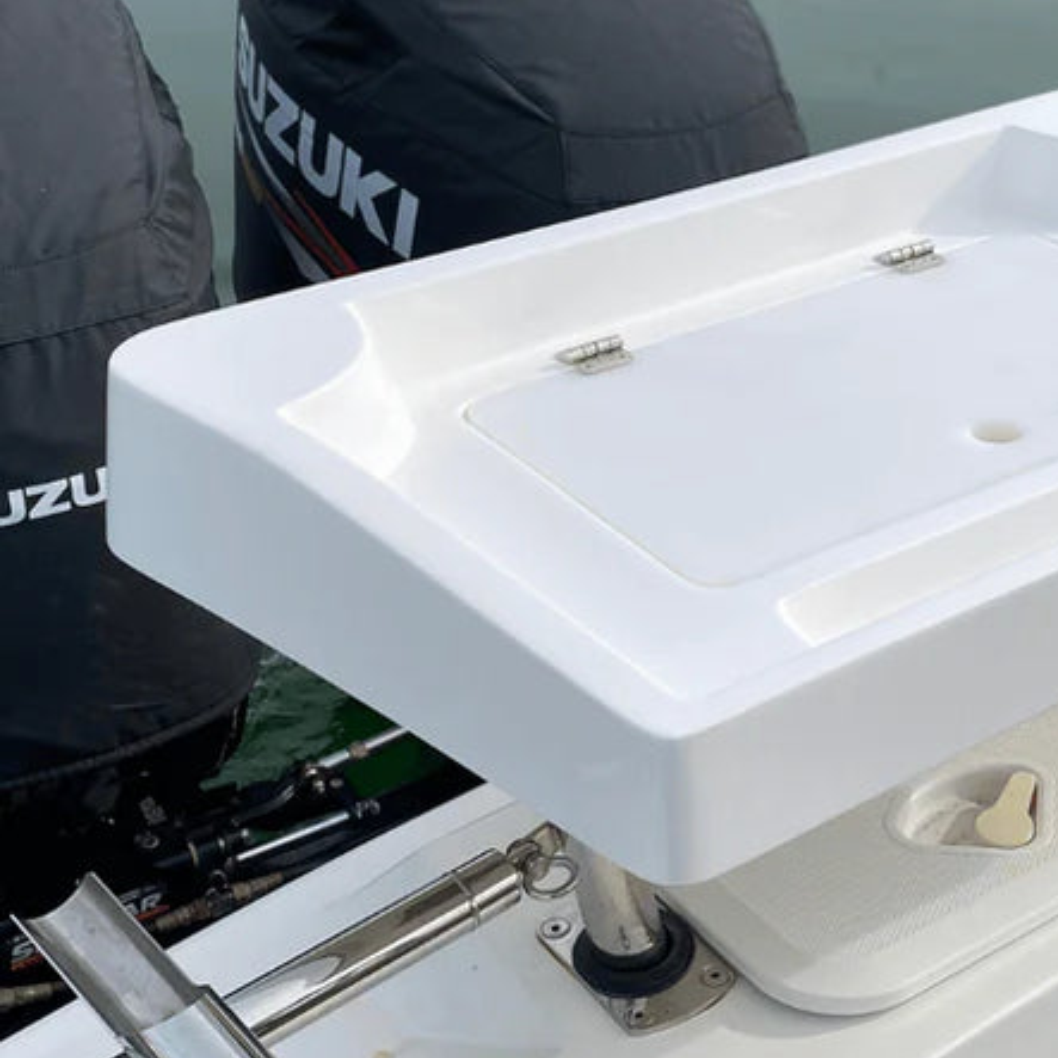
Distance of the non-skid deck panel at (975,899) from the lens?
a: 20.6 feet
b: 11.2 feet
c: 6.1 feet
c
